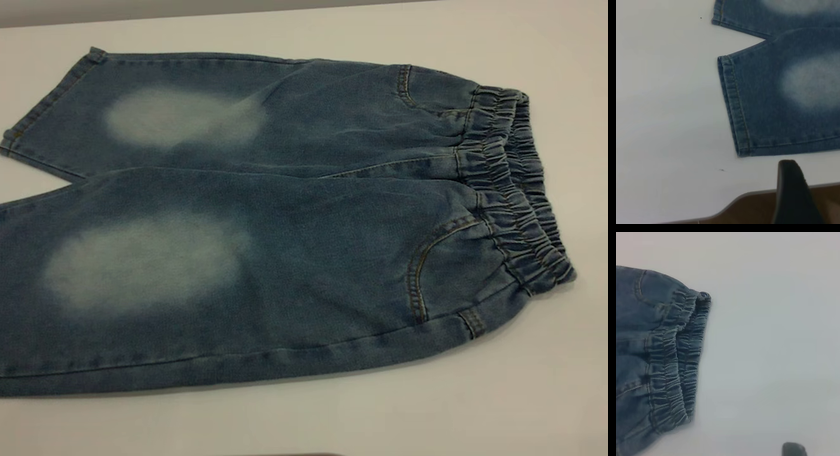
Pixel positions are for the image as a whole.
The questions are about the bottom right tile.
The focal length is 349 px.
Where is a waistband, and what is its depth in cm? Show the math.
Location: (674, 367)
Edges: (649, 356), (697, 364)
Apparent size = sqrt((697 - 649)^2 + (364 - 356)^2) = 49 px
True size: about 6.6 cm
Distance from the camera = focal length * true size / apparent size = 349 * 6.6 / 49 = 47.0 cm
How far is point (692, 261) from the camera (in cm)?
60.0
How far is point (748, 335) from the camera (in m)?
0.51
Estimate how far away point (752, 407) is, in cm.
44.3
